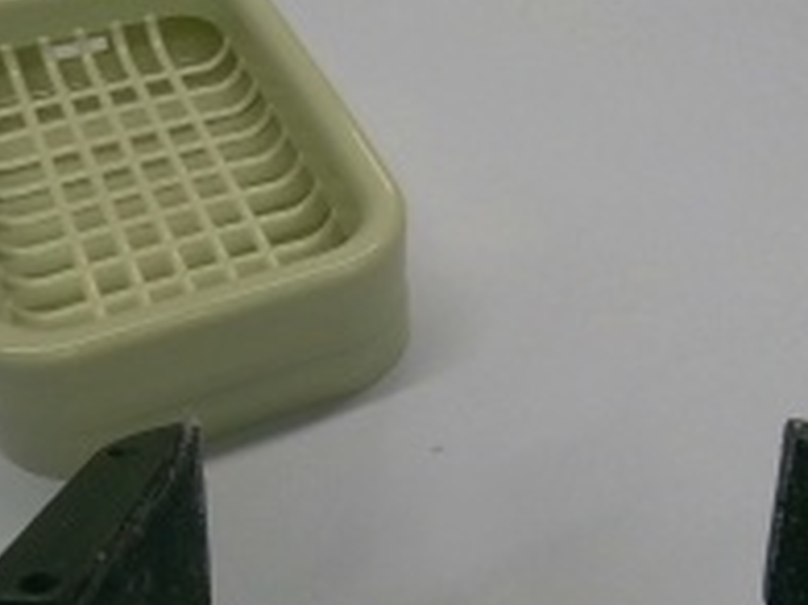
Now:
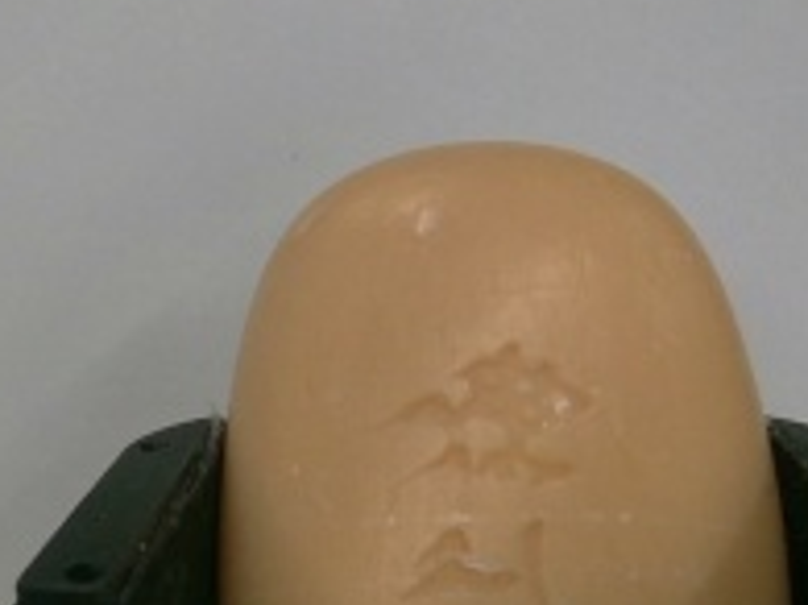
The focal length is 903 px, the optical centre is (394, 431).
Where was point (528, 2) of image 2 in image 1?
out of view
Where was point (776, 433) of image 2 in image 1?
on the gripper
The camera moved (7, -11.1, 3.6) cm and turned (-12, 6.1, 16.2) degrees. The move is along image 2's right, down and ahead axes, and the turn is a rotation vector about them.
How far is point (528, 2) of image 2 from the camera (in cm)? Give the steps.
Match in image 1: out of view, so can't triangulate
Depth ≈ 21.1 cm
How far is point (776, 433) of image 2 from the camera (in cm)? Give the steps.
Match in image 1: it moves with the camera, so can't triangulate
Depth ≈ 9.3 cm
